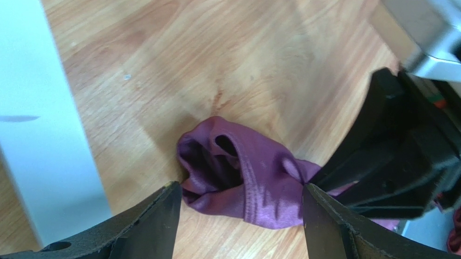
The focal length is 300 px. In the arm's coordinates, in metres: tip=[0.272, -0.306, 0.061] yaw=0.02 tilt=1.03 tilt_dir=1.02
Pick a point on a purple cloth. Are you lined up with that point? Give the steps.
Purple cloth: at (245, 181)
Spot straight below the gripper: (191, 180)
Offset right in the picture ≈ 0.021 m
Offset up in the picture ≈ 0.001 m
Picture right, in the arm's axes = (cos(yaw), sin(yaw)) = (cos(0.02), sin(0.02)) = (1.000, 0.020)
Picture up, in the arm's axes = (-sin(yaw), cos(yaw)) = (-0.020, 1.000)
Move = offset right * picture right + offset up * picture up = 0.021 * (1.000, 0.020) + 0.001 * (-0.020, 1.000) = (0.021, 0.001) m
Goal = tip + move = (0.272, -0.306) + (0.021, 0.001) = (0.293, -0.305) m
Length of the move = sqrt(0.021^2 + 0.001^2) = 0.021 m
Lined up (within 0.02 m)? 0.021 >= 0.02, so no
